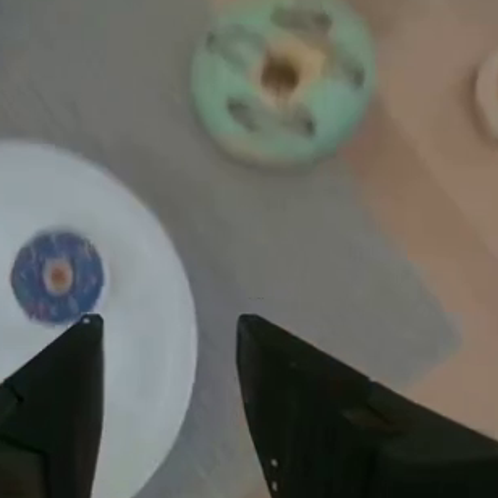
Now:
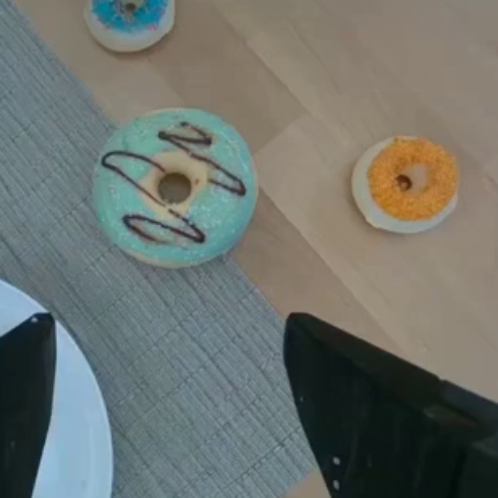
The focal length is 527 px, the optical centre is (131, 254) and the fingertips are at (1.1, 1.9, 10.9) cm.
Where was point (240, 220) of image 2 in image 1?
[351, 116]
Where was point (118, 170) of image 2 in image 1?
[223, 56]
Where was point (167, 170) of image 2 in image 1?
[275, 60]
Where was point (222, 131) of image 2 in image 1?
[344, 15]
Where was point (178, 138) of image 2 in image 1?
[293, 23]
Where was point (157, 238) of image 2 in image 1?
[260, 129]
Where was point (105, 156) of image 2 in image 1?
[211, 39]
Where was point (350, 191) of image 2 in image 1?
[472, 96]
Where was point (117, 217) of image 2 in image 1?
[217, 104]
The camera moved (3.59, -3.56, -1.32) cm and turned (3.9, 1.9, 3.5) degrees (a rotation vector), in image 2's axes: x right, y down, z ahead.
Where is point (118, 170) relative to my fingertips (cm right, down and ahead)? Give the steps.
Match in image 1: (223, 56)
Lens distortion: small
Without the rotation = (223, 56) rotated by (-3.9, -1.9, -3.5) degrees = (192, 92)
Shift in y = 92 - 170 = -78 px
Pixels from centre = 92 - 254 = -162 px
Depth = (focal length * move down - pixels from centre * move ahead) / shift = (527 * (-3.56) - (-162) * (-1.32)) / (-78) = (-1876.12 - 213.84) / (-78) = -2089.96 / (-78) = 26.8 cm
Right of the camera = (x - centre x) * depth / focal length = (118 - 131) * 26.8 / 527 = -0.7 cm
Down from the camera = (y - centre y) * depth / focal length = (170 - 254) * 26.8 / 527 = -4.3 cm
Offset = (right, down, depth) - fingertips = (-0.7, -4.3, 26.8) - (1.1, 1.9, 10.9) = (-1.8, -6.2, 15.9) cm
Is that point where the fingertips would close? no
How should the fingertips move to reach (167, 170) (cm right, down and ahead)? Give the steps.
Match in image 1: (275, 60)
Lens distortion: small
Without the rotation = (275, 60) rotated by (-3.9, -1.9, -3.5) degrees = (243, 94)
Shift in x = 243 - 167 = 76 px
Pixels from centre = 243 - 131 = 112 px
Depth = (focal length * move right - pixels from centre * move ahead) / shift = (527 * 3.59 - 112 * (-1.32)) / 76 = (1891.93 - (-147.84)) / 76 = 2039.77 / 76 = 26.8 cm
Right of the camera = (x - centre x) * depth / focal length = (167 - 131) * 26.8 / 527 = 1.8 cm
Down from the camera = (y - centre y) * depth / focal length = (170 - 254) * 26.8 / 527 = -4.3 cm
Offset = (right, down, depth) - fingertips = (1.8, -4.3, 26.8) - (1.1, 1.9, 10.9) = (0.7, -6.2, 15.9) cm
Is that point where the fingertips would close? no
